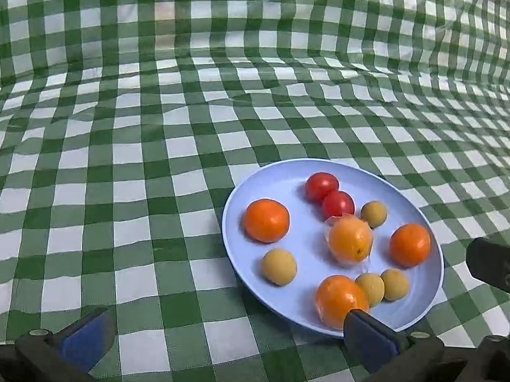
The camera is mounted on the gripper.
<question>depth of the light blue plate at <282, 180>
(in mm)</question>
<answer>350 mm</answer>
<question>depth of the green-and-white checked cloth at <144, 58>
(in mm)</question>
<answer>539 mm</answer>
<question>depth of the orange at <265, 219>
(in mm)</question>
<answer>290 mm</answer>
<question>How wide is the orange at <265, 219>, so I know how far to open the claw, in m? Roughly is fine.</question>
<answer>0.04 m</answer>
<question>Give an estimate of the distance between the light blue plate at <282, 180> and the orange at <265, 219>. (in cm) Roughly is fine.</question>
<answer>8 cm</answer>
